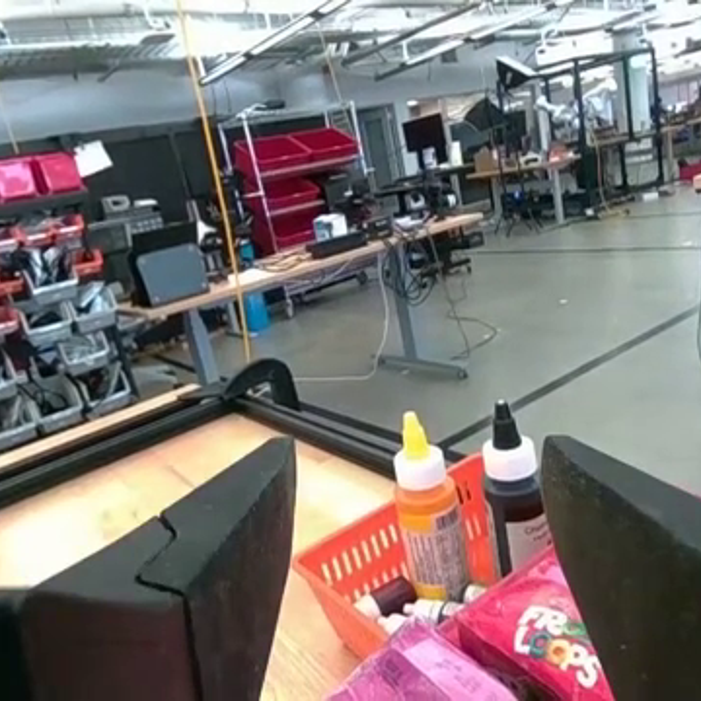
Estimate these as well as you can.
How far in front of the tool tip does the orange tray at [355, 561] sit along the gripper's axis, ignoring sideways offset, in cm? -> Still 20.4 cm.
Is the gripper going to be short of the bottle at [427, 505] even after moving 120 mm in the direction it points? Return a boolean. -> true
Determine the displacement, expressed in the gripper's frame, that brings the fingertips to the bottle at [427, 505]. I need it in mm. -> You'd move 28 mm right, 139 mm down and 193 mm forward.
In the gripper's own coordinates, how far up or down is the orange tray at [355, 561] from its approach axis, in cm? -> Shift 18.5 cm down.
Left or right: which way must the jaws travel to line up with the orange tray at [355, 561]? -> Left, judging by the image.
